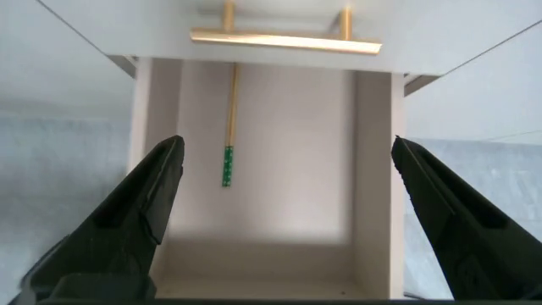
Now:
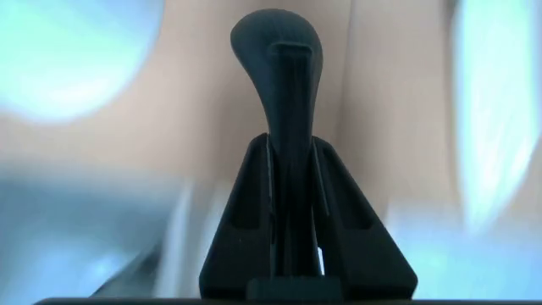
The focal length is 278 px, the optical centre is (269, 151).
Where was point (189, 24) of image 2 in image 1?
out of view
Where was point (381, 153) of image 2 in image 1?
out of view
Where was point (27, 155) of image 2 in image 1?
out of view
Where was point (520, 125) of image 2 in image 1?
out of view
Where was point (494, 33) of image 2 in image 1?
out of view
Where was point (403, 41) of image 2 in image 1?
out of view
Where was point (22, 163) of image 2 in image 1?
out of view
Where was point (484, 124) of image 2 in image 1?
out of view
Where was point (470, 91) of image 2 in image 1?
out of view
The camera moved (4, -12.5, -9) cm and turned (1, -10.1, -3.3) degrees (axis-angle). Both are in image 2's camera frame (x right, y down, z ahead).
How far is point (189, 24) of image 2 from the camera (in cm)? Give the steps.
Same point in image 1: out of view, so can't triangulate
Estimated depth: about 20.9 cm
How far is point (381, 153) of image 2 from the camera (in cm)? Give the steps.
Same point in image 1: out of view, so can't triangulate
Estimated depth: about 17.6 cm
